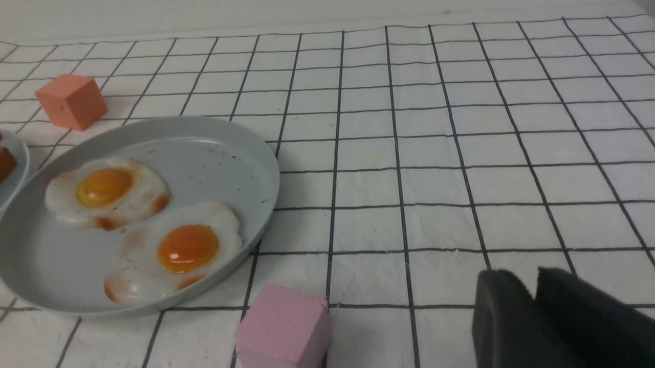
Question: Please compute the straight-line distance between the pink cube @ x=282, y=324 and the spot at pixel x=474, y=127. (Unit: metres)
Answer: approximately 0.238 metres

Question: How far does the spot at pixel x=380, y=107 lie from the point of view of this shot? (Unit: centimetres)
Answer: approximately 40.7 centimetres

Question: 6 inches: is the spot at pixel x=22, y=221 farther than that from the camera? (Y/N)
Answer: Y

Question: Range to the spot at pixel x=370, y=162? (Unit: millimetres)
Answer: approximately 355 millimetres

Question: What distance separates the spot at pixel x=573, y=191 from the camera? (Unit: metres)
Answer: approximately 0.318 metres

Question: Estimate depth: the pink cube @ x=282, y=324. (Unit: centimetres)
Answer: approximately 22.0 centimetres

